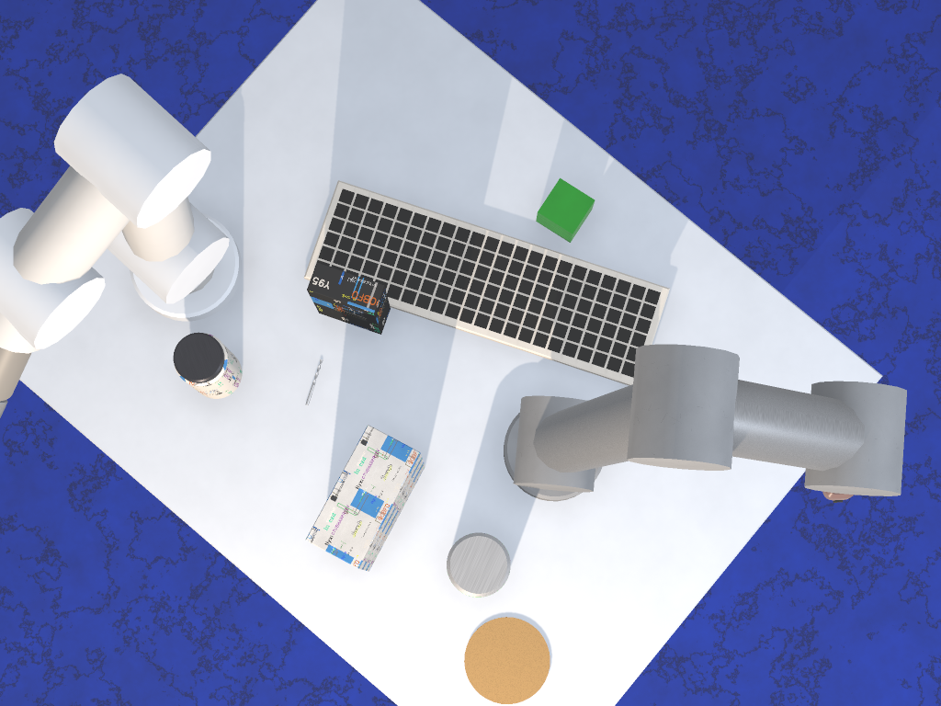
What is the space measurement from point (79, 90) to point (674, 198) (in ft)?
3.531

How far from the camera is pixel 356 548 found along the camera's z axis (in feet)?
6.091

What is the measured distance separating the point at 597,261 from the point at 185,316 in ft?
1.685

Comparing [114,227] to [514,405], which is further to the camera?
[514,405]

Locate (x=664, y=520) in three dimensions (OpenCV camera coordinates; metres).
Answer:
(0.237, 0.204, 2.071)

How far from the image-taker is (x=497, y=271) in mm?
2098

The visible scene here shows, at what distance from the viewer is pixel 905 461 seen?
2935 mm

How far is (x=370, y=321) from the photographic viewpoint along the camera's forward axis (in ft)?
6.620

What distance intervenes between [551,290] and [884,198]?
44.20 inches

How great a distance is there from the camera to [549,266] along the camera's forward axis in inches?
82.62

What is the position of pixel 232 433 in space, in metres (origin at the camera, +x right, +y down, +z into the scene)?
(-0.292, 0.099, 2.086)

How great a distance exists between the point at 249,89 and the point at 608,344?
0.556 meters

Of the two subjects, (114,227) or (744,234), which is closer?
(114,227)

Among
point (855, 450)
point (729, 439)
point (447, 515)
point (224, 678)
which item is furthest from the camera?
point (224, 678)

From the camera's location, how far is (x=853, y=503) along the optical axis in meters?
2.924

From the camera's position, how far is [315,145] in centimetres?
213.8

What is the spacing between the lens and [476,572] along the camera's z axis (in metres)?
1.953
